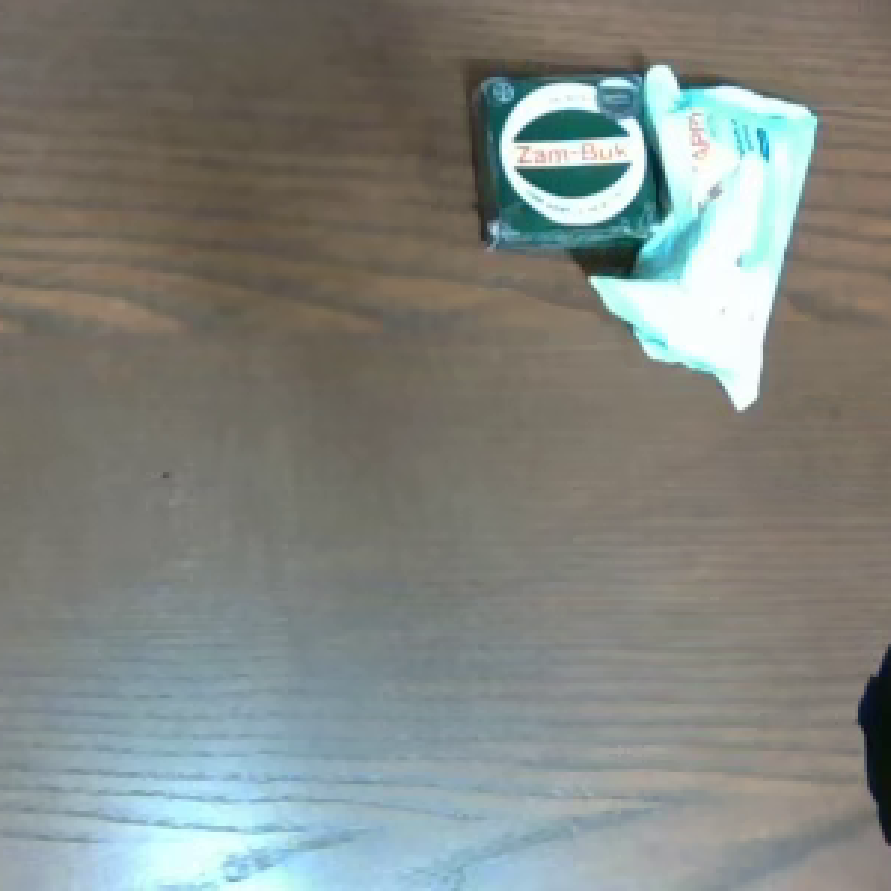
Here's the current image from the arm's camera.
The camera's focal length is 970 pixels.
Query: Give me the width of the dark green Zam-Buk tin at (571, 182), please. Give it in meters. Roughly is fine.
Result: 0.06m
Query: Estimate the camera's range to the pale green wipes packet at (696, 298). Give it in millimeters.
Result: 346mm
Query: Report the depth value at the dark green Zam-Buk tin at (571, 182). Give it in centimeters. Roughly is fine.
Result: 36cm
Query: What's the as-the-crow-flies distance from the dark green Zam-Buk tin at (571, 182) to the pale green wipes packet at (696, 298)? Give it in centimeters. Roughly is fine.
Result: 6cm
